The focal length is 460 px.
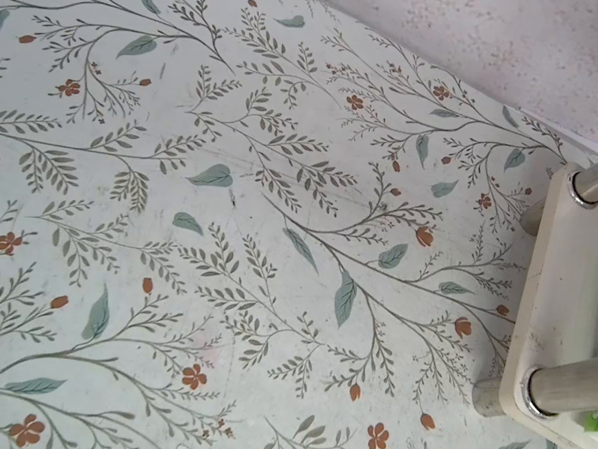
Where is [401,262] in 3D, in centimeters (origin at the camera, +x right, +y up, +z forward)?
(8.1, -2.8, 35.2)

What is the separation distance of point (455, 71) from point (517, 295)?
23.2 centimetres

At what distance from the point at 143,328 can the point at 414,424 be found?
18.9 centimetres

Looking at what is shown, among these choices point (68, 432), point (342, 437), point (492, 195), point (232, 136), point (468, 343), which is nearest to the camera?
point (68, 432)

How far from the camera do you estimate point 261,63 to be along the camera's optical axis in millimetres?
395

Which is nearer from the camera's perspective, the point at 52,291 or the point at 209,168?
the point at 52,291

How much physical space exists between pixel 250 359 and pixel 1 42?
10.76 inches

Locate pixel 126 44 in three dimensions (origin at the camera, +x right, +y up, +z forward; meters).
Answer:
(-0.129, 0.129, 0.377)

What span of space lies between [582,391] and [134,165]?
1.028 ft

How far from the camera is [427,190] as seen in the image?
0.38 m

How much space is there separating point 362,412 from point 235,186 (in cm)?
17.5

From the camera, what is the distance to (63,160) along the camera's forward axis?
33.4 centimetres

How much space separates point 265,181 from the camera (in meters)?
0.35

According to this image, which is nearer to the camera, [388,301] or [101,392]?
[101,392]

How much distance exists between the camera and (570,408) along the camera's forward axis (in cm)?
24.4

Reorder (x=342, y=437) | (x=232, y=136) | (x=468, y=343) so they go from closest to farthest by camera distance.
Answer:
(x=342, y=437) → (x=468, y=343) → (x=232, y=136)

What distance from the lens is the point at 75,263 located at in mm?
311

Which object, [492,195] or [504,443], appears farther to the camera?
[492,195]

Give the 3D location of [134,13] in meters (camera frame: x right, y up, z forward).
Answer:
(-0.127, 0.157, 0.389)

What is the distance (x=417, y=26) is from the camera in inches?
17.45

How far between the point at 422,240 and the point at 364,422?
0.14 metres

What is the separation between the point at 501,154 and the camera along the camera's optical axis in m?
0.41

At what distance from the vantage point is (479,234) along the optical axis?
0.37 meters
